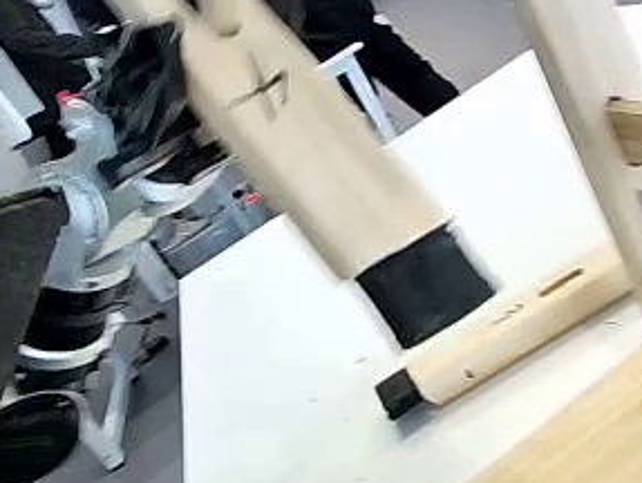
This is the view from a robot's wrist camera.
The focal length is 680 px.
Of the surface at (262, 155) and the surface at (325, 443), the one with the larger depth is the surface at (325, 443).
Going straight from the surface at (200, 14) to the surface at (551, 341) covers 0.272 meters.
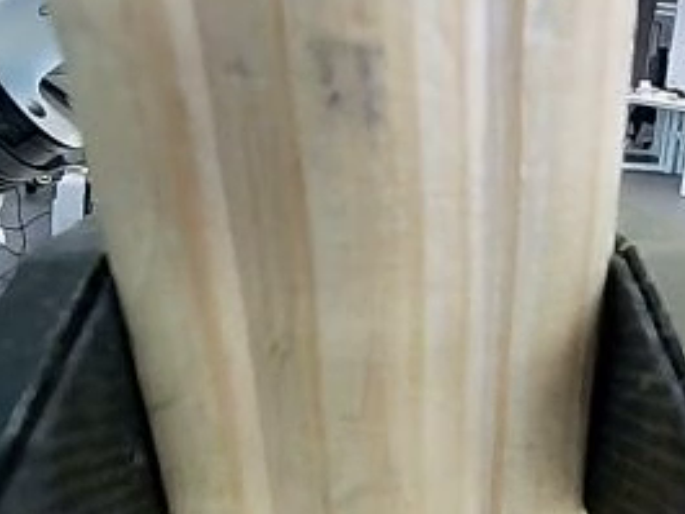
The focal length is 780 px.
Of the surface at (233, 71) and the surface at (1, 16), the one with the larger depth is the surface at (1, 16).
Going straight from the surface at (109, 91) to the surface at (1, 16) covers 0.268 meters.
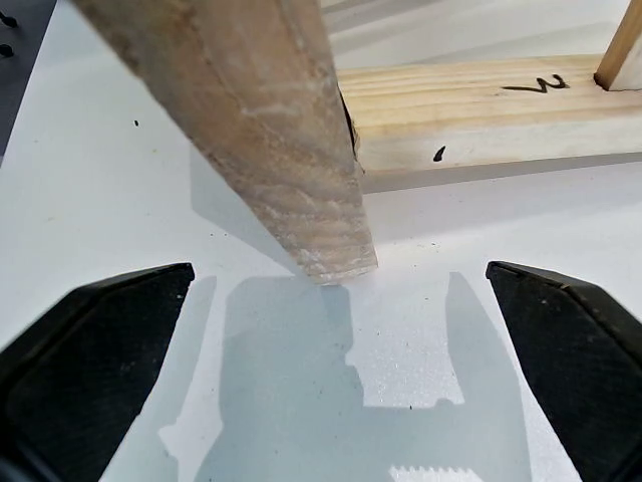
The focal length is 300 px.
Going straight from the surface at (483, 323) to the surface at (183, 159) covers 0.166 meters.
